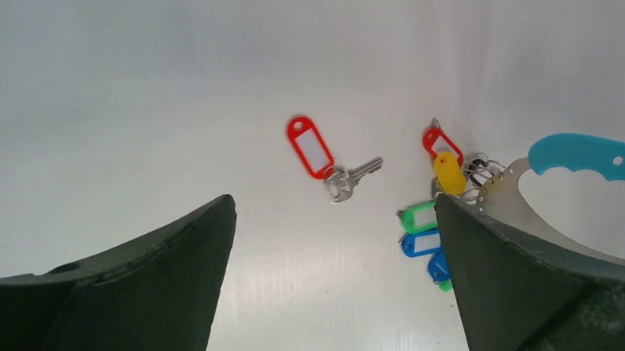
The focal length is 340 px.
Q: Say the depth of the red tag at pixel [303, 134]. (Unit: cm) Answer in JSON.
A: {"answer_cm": 24.3}
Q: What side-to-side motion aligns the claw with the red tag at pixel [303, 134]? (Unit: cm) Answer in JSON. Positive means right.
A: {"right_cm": -2.3}
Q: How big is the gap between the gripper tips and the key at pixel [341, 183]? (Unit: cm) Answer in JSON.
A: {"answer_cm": 11.1}
